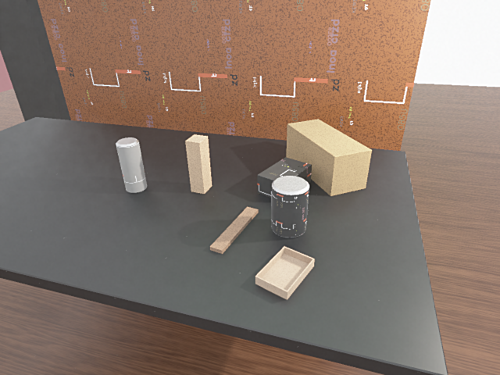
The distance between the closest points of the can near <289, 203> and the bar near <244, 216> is 4.9 cm.
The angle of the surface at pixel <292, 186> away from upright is 90°.
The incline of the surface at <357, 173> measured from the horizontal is 90°.
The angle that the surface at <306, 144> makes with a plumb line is 0°.
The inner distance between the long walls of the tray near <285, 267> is 6.0 cm.
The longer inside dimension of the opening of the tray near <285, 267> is 9.3 cm.
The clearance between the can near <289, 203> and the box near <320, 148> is 13.7 cm.
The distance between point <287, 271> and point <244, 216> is 18.8 cm.
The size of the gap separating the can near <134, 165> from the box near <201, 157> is 11.9 cm.
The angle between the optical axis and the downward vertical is 61°.
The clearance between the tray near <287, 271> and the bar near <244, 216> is 9.9 cm.
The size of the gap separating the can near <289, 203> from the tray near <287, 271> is 4.6 cm.
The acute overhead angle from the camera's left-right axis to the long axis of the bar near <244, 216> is 63°.
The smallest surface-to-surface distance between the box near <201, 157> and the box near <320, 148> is 25.7 cm.
